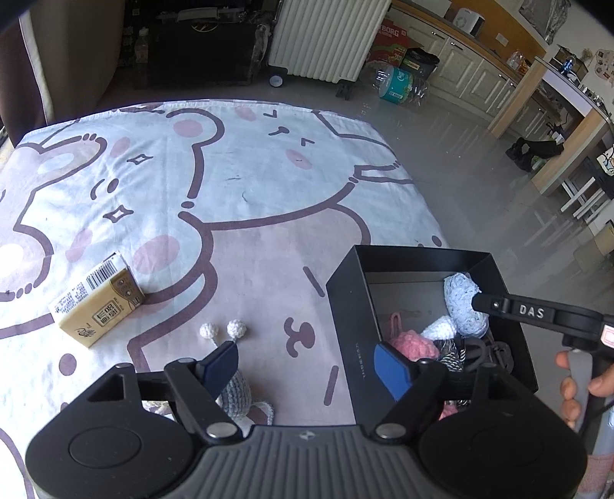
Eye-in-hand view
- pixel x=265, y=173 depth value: 13.5 in
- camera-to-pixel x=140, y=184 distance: 11.2 in
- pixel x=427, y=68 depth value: 41.5 in
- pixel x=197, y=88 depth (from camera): 28.7 in
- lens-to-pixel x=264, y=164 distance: 13.9 in
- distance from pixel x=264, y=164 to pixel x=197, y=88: 26.5 in
